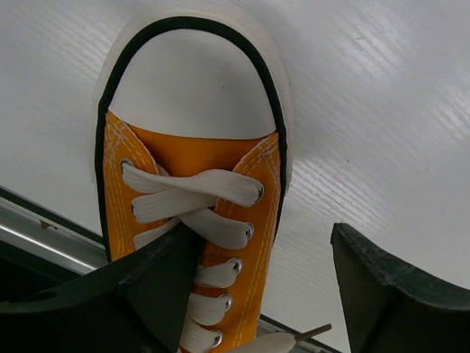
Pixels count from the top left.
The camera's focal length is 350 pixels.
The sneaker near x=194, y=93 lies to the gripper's left.
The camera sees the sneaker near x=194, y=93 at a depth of 11.6 cm.
